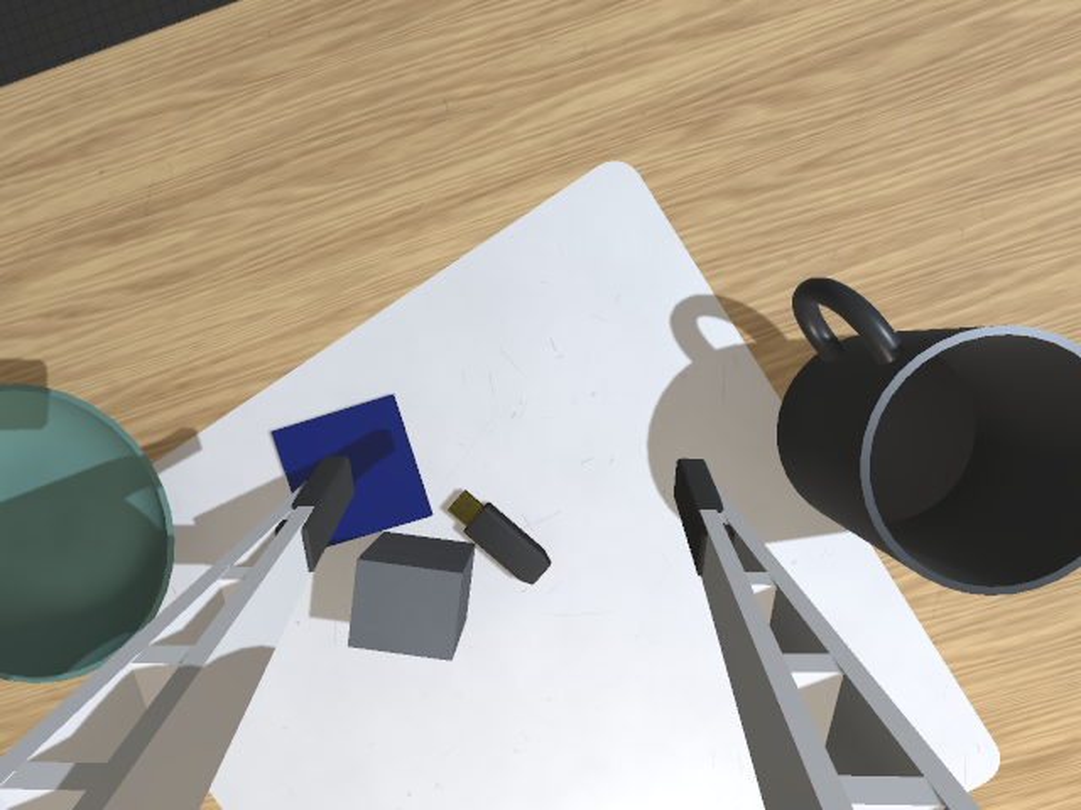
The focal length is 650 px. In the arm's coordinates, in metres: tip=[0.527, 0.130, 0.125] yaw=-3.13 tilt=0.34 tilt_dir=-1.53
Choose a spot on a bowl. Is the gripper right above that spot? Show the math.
Bowl: pixel (75, 537)
Spot straight below the gripper: (536, 414)
Gap right in the picture ≈ -0.222 m
Gap up in the picture ≈ -0.060 m
Picture right, in the arm's axes = (cos(yaw), sin(yaw)) = (cos(-3.13), sin(-3.13)) = (-1.000, -0.012)
Picture up, in the arm's axes = (-sin(yaw), cos(yaw)) = (0.012, -1.000)
Move = gap right * picture right + gap up * picture up = -0.222 * (-1.000, -0.012) + (-0.060) * (0.012, -1.000) = (0.221, 0.063) m
New position = tip + move = (0.527, 0.130) + (0.221, 0.063) = (0.748, 0.193) m
Distance to move = sqrt(0.221^2 + 0.063^2) = 0.230 m
Lined up (within 0.02 m)? 0.230 >= 0.02, so no
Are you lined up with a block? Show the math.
Block: pixel (411, 596)
Spot straight below the gripper: (536, 414)
Gap right in the picture ≈ -0.051 m
Gap up in the picture ≈ -0.072 m
Picture right, in the arm's axes = (cos(yaw), sin(yaw)) = (cos(-3.13), sin(-3.13)) = (-1.000, -0.012)
Picture up, in the arm's axes = (-sin(yaw), cos(yaw)) = (0.012, -1.000)
Move = gap right * picture right + gap up * picture up = -0.051 * (-1.000, -0.012) + (-0.072) * (0.012, -1.000) = (0.050, 0.073) m
New position = tip + move = (0.527, 0.130) + (0.050, 0.073) = (0.577, 0.203) m
Distance to move = sqrt(0.050^2 + 0.073^2) = 0.088 m
Lined up (within 0.02 m)? 0.088 >= 0.02, so no
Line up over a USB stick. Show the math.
USB stick: pixel (500, 539)
Spot straight below the gripper: (536, 414)
Gap right in the picture ≈ -0.016 m
Gap up in the picture ≈ -0.057 m
Picture right, in the arm's axes = (cos(yaw), sin(yaw)) = (cos(-3.13), sin(-3.13)) = (-1.000, -0.012)
Picture up, in the arm's axes = (-sin(yaw), cos(yaw)) = (0.012, -1.000)
Move = gap right * picture right + gap up * picture up = -0.016 * (-1.000, -0.012) + (-0.057) * (0.012, -1.000) = (0.015, 0.057) m
New position = tip + move = (0.527, 0.130) + (0.015, 0.057) = (0.542, 0.187) m
Distance to move = sqrt(0.015^2 + 0.057^2) = 0.059 m
Already lined up (within 0.02 m)? 0.059 >= 0.02, so no
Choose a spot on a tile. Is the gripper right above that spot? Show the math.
Tile: pixel (372, 461)
Spot straight below the gripper: (536, 414)
Gap right in the picture ≈ -0.077 m
Gap up in the picture ≈ -0.022 m
Picture right, in the arm's axes = (cos(yaw), sin(yaw)) = (cos(-3.13), sin(-3.13)) = (-1.000, -0.012)
Picture up, in the arm's axes = (-sin(yaw), cos(yaw)) = (0.012, -1.000)
Move = gap right * picture right + gap up * picture up = -0.077 * (-1.000, -0.012) + (-0.022) * (0.012, -1.000) = (0.077, 0.023) m
New position = tip + move = (0.527, 0.130) + (0.077, 0.023) = (0.604, 0.153) m
Distance to move = sqrt(0.077^2 + 0.023^2) = 0.080 m
Lined up (within 0.02 m)? 0.080 >= 0.02, so no
